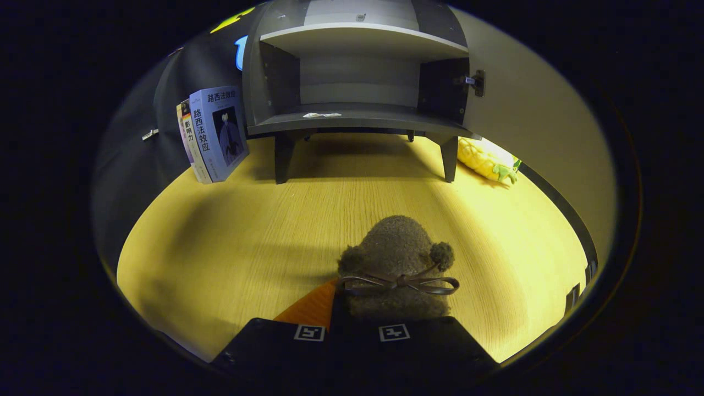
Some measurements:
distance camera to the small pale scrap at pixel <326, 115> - 22.0 cm
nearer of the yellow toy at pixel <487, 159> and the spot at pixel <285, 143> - the spot at pixel <285, 143>
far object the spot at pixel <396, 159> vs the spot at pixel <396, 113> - the spot at pixel <396, 159>
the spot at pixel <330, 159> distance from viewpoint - 37.5 cm
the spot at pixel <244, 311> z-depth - 11.7 cm
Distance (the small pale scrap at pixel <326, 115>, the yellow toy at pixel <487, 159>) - 35.4 cm
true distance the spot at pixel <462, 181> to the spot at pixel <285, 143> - 35.4 cm
